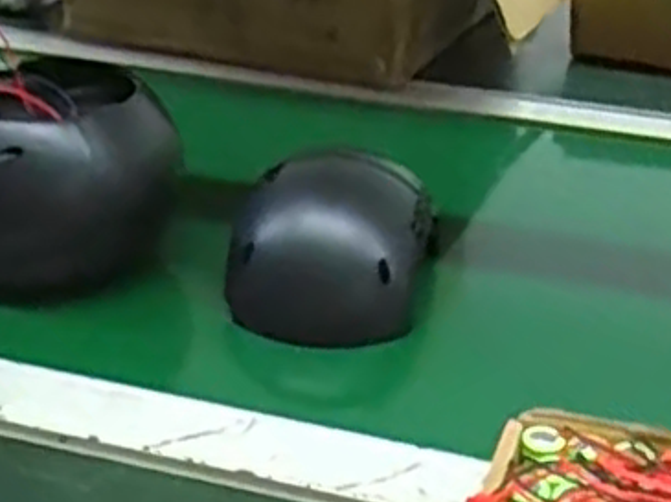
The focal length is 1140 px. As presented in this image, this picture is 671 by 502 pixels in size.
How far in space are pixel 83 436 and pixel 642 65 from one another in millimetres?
638

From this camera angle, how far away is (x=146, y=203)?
0.560 metres

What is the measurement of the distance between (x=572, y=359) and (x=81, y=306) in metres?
0.254

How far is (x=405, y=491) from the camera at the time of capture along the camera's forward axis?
42.4cm

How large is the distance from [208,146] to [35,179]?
33.6 cm

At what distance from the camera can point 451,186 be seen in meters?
0.840

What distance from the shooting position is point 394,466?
17.34 inches

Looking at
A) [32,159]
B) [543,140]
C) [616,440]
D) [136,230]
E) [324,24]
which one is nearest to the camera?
[616,440]

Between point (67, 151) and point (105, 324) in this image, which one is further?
point (105, 324)

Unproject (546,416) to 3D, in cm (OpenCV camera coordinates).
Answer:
(7.2, 5.6, 38.4)

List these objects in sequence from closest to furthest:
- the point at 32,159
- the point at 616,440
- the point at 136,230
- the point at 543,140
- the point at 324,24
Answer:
the point at 616,440
the point at 32,159
the point at 136,230
the point at 324,24
the point at 543,140

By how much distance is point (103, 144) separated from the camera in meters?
0.529

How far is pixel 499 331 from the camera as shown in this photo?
58.4 centimetres

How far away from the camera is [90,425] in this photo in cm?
46.2

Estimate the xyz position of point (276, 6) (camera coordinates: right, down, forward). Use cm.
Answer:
(-4.4, -18.3, 86.2)

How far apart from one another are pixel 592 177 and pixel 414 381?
381 mm

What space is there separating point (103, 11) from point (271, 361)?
1.515ft

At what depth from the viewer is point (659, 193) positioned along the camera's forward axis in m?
0.895

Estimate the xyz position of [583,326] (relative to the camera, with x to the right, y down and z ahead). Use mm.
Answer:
(128, 39, 583)

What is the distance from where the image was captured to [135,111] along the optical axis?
0.565m

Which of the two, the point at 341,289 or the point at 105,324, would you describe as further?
the point at 105,324

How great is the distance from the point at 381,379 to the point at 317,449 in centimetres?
14.2

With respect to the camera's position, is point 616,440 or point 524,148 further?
point 524,148
